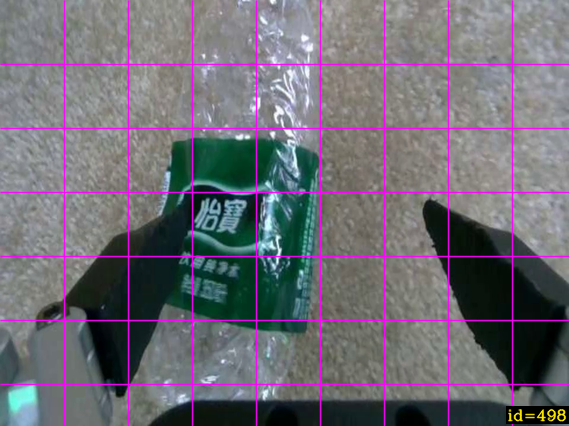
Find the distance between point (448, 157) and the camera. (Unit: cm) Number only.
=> 16.2
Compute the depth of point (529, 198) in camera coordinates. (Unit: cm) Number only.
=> 15.5
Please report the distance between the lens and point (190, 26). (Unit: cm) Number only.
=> 18.6
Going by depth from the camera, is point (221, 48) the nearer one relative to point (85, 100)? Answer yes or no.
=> Yes.
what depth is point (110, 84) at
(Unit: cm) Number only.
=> 18.5
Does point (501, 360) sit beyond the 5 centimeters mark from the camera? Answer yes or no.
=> Yes.
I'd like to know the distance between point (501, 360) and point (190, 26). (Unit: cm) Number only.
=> 20.4
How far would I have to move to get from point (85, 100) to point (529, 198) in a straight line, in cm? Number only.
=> 27.0
